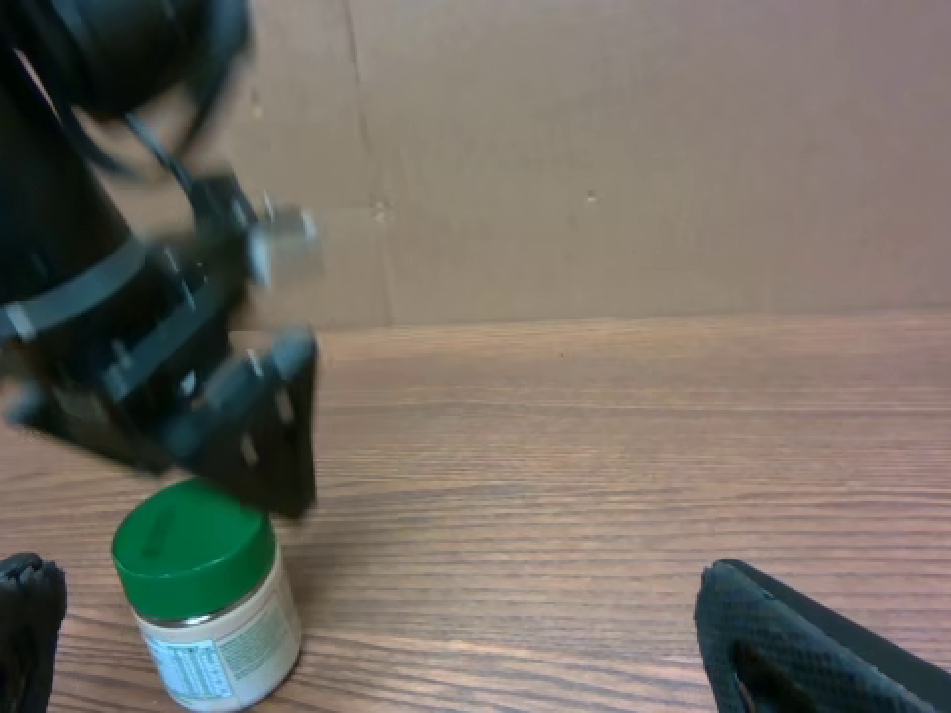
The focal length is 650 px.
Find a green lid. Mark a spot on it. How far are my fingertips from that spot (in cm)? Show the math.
Where the fingertips would meet: at (390, 589), depth ≈ 9.5 cm
Green lid: at (193, 543), depth ≈ 26.3 cm
Forward = object depth - fingertip depth = 26.3 - 9.5 = 16.8 cm
Right of the fingertips ≈ -8.2 cm
Down from the fingertips ≈ 4.3 cm
Distance = sqrt(forward^2 + right^2 + down^2) = sqrt(16.8^2 + (-8.2)^2 + 4.3^2) = 19.2 cm
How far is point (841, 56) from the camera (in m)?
0.48
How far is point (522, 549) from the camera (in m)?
0.35
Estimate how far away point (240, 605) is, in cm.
26.2
